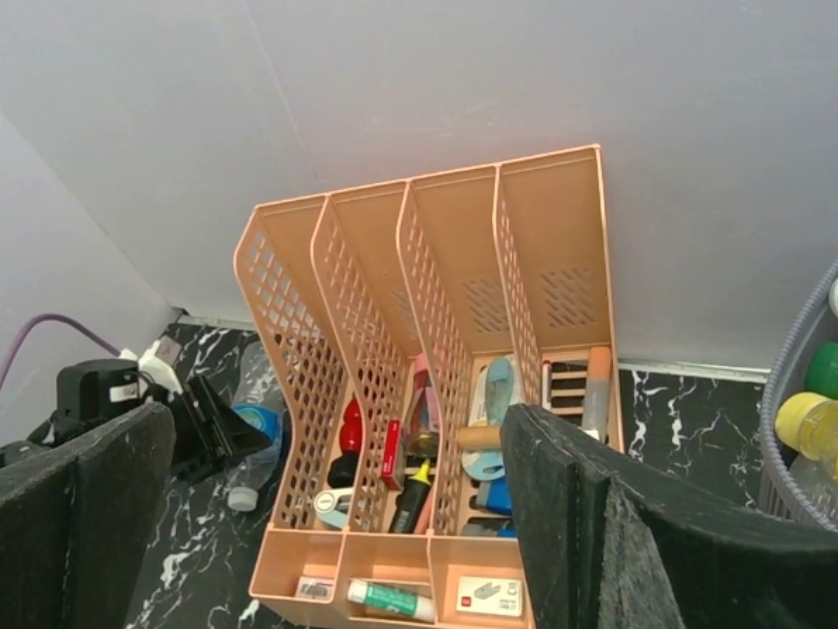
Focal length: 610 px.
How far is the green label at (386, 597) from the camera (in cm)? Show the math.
Physical span ≈ 4.8 cm
Endpoints: (365, 592), (417, 606)
Span in pixels = sqrt((417 - 365)^2 + (606 - 592)^2) = 54 px
Distance from the camera = focal length * physical span / span in pixels = 610 * 4.8 / 54 = 54.2 cm
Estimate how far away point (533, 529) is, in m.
0.124
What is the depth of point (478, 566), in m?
0.541
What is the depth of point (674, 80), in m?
0.447
